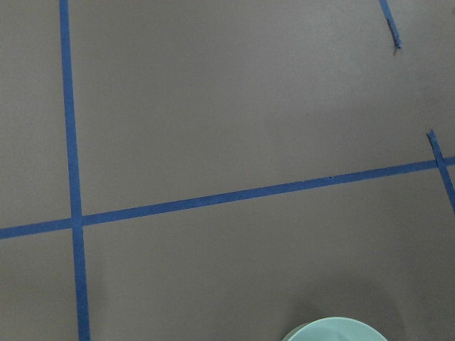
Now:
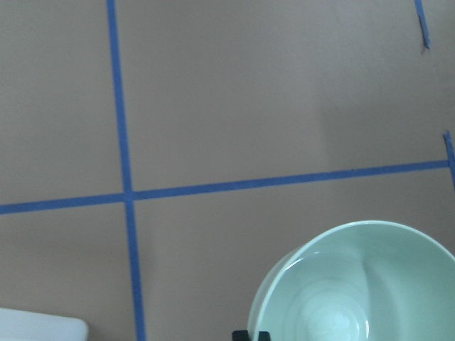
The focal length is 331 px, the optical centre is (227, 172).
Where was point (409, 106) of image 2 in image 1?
[386, 107]
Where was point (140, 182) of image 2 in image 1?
[91, 205]
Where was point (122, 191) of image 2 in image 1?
[70, 216]
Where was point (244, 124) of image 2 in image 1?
[207, 136]
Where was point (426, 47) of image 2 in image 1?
[398, 47]
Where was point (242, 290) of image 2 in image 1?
[210, 325]
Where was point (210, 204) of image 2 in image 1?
[171, 226]
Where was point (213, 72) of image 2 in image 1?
[171, 84]
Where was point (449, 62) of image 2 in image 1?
[424, 61]
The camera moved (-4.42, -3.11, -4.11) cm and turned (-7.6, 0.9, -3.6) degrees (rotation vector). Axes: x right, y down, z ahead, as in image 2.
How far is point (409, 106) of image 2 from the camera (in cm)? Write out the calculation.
Match in image 1: (386, 107)
Lens distortion: small
Corrected for the turn = (386, 107) rotated by (7.6, -0.9, 3.6) degrees = (390, 71)
Parallax in y = 71 − 106 = -35 px
Pixels from centre = 71 − 172 = -101 px
Depth = (focal length × move down − pixels from centre × move ahead) ÷ parallax = (331 × (-3.11) − (-101) × (-4.11)) ÷ (-35) = (-1029.41 − 415.11) ÷ (-35) = -1444.52 ÷ (-35) = 41.3 cm
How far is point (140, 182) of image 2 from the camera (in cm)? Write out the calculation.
Match in image 1: (91, 205)
Lens distortion: small
Corrected for the turn = (91, 205) rotated by (7.6, -0.9, 3.6) degrees = (85, 152)
Parallax in x = 85 − 140 = -55 px
Pixels from centre = 85 − 227 = -142 px
Depth = (focal length × move right − pixels from centre × move ahead) ÷ parallax = (331 × (-4.42) − (-142) × (-4.11)) ÷ (-55) = (-1463.02 − 583.62) ÷ (-55) = -2046.64 ÷ (-55) = 37.2 cm
